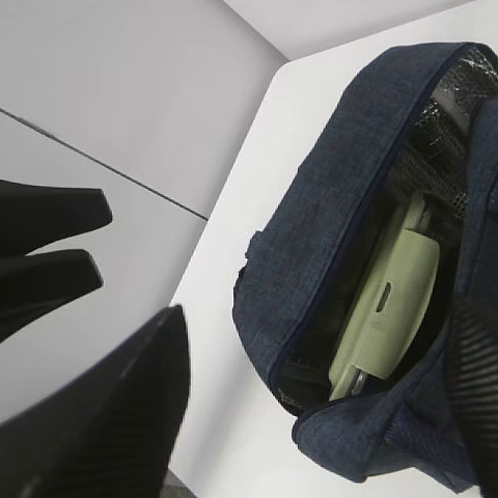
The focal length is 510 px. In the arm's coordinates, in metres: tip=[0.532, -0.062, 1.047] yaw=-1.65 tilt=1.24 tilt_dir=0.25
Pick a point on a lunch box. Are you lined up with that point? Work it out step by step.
Lunch box: pixel (388, 312)
Going straight down, the gripper lands: right of the image
Error right in the image ≈ -0.072 m
Error up in the image ≈ 0.093 m
Image right, in the arm's axes = (cos(yaw), sin(yaw)) = (cos(-1.65), sin(-1.65)) = (-0.079, -0.997)
Image up, in the arm's axes = (-sin(yaw), cos(yaw)) = (0.997, -0.079)
Move = error right × image right + error up × image up = -0.072 × (-0.079, -0.997) + 0.093 × (0.997, -0.079) = (0.098, 0.064) m
Target = tip + move = (0.532, -0.062) + (0.098, 0.064) = (0.630, 0.002) m
Length of the move = √(0.098² + 0.064²) = 0.117 m
Lined up (within 0.02 m)? 0.117 ≥ 0.02, so no
